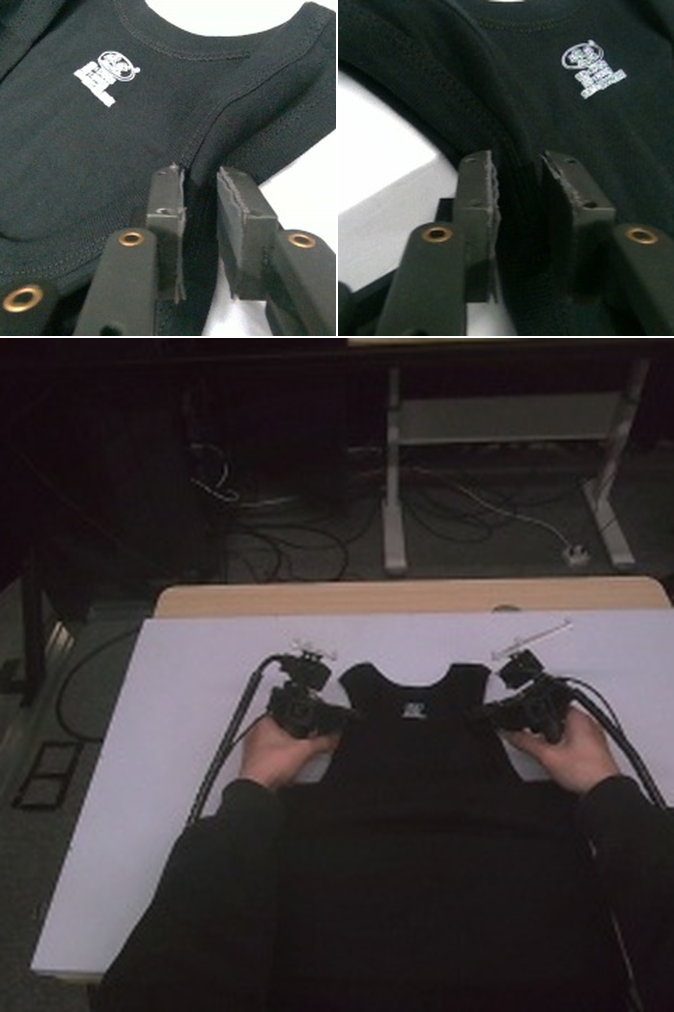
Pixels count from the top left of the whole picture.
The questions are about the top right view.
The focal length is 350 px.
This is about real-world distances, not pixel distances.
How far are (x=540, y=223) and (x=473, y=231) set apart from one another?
2.5cm

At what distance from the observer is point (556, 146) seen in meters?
0.115

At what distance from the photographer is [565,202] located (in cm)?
7.6

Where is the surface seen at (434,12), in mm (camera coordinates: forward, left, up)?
(102, 22, 47)

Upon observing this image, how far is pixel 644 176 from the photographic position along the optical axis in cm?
12.8

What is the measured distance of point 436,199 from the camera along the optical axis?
9.7cm

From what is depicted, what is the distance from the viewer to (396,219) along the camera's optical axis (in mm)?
99

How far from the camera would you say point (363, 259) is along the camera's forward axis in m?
0.092

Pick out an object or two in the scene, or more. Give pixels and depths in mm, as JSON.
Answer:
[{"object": "shirt", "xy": [642, 142], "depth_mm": 137}]

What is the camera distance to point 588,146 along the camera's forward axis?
0.123 meters

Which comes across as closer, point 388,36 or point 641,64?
point 388,36

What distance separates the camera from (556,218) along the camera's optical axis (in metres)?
0.082

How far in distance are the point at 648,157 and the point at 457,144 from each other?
78 mm

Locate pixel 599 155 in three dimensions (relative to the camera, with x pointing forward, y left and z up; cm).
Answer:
(12.4, -3.3, 0.4)

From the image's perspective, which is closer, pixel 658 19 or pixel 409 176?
pixel 409 176

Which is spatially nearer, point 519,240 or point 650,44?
point 519,240

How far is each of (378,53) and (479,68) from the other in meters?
0.029
